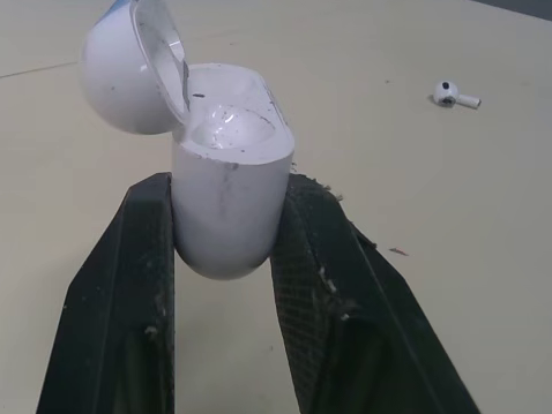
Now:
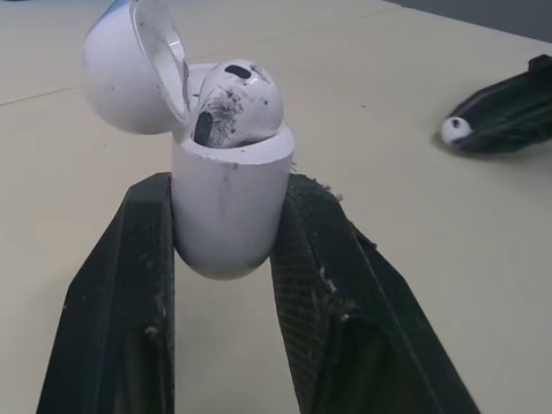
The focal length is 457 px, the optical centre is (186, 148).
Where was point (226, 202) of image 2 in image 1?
moved
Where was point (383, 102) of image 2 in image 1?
[406, 79]
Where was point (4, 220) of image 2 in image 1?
[56, 163]
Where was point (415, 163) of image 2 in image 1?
[430, 134]
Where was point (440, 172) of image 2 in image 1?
[454, 143]
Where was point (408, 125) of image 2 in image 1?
[427, 101]
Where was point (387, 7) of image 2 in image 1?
out of view
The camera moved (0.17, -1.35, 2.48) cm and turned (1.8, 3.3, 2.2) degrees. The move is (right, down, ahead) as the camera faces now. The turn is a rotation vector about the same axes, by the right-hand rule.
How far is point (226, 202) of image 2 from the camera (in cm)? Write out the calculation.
Match in image 1: it moved, so can't triangulate
Depth by eye ≈ 7.1 cm
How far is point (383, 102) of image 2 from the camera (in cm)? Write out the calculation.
Match in image 1: (406, 79)
Lens distortion: small
Corrected for the turn = (406, 79) rotated by (-1.8, -3.3, -2.2) degrees = (371, 88)
Disparity in y = 88 - 102 = -14 px
Pixels from centre = 88 - 148 = -60 px
Depth = (focal length · move down - pixels from centre · move ahead) / disparity = (457 · (-1.35) - (-60) · 2.48) / (-14) = (-616.95 - (-148.8)) / (-14) = -468.15 / (-14) = 33.4 cm
